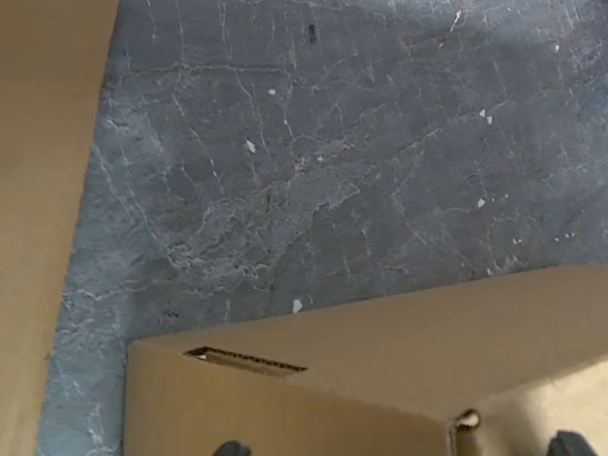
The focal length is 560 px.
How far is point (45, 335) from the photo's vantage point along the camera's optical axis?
20.7 cm

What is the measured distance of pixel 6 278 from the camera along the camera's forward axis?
0.665 feet

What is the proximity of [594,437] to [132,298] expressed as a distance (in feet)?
0.549

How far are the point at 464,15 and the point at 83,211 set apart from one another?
0.243 meters

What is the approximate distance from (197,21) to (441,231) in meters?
0.163

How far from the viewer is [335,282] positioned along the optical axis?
0.271 meters

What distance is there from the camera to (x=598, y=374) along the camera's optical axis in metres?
0.108

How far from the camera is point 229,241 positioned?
0.245 m

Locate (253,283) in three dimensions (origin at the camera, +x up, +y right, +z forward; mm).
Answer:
(-20, -19, 249)

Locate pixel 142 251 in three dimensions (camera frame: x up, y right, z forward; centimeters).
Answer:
(-0.6, -5.7, 22.7)

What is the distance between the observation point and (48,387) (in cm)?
21.0

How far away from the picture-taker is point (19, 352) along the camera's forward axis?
0.203 m

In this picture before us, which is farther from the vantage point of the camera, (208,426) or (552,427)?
(208,426)

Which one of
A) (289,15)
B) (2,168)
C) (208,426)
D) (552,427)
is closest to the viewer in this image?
(552,427)

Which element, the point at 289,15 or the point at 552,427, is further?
the point at 289,15

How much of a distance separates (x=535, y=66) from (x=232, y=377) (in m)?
0.318

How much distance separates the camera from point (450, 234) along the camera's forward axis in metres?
0.314

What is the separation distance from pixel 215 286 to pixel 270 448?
0.115 meters

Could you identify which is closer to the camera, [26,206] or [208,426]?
[208,426]

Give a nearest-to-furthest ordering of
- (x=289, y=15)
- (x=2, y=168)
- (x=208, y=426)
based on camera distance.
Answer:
(x=208, y=426) < (x=2, y=168) < (x=289, y=15)

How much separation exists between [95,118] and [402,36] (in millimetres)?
166

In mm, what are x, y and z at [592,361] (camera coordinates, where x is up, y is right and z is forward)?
(-25, 59, 109)

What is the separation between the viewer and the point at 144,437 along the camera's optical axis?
0.200m
